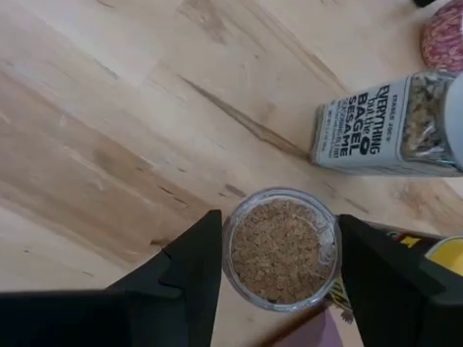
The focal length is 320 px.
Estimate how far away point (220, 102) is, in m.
0.186
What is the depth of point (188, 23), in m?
0.178
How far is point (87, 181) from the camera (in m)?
0.159
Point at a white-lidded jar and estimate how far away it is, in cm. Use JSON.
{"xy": [439, 124], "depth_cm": 12.3}
